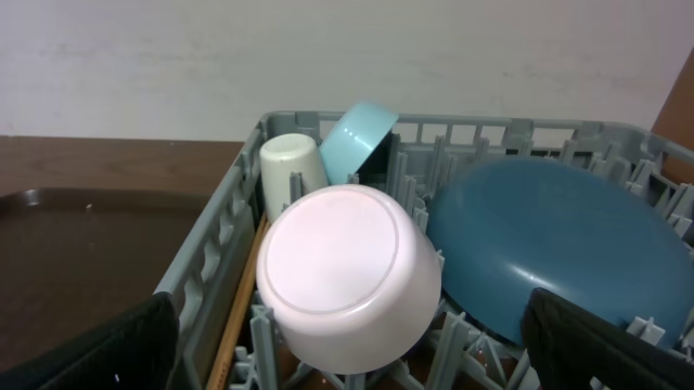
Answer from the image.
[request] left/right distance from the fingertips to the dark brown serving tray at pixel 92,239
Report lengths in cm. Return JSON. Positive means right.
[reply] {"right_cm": -27.0}
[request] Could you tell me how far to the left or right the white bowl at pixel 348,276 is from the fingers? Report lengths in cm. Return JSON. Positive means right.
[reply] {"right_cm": 0.2}
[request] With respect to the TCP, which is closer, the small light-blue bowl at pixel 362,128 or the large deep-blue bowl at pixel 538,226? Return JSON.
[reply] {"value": "large deep-blue bowl"}
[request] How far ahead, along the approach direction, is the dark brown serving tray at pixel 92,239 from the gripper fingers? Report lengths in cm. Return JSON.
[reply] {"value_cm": 24.5}
